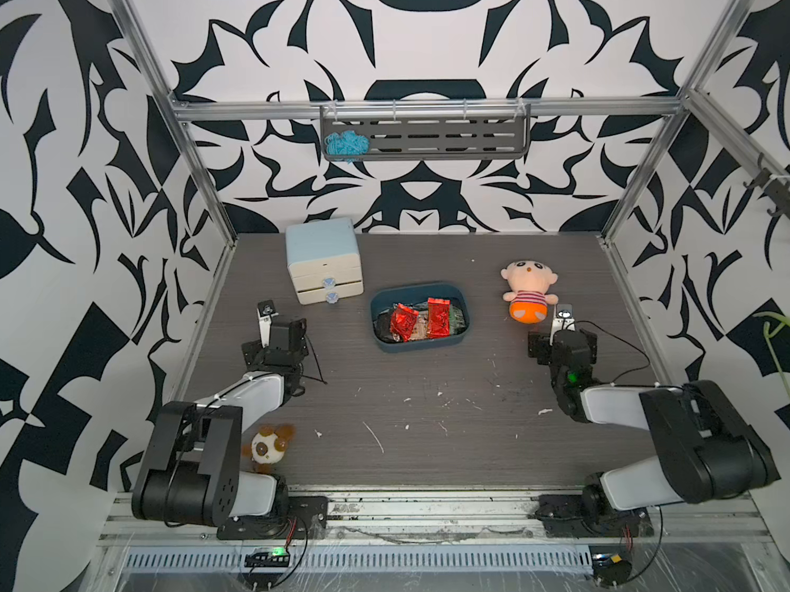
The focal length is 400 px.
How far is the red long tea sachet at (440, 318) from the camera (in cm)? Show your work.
Edges: (440, 298), (440, 337)
True size ≈ 10.1 cm
Apparent size = 337 - 298 = 39 px
Depth = focal length × true size / apparent size = 400 × 10.1 / 39 = 103.6 cm
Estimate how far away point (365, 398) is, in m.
0.911
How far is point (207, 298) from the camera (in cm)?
114.5
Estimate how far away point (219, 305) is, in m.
1.074
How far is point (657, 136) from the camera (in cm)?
99.9
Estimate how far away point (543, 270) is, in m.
1.031
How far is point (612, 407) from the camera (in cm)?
60.9
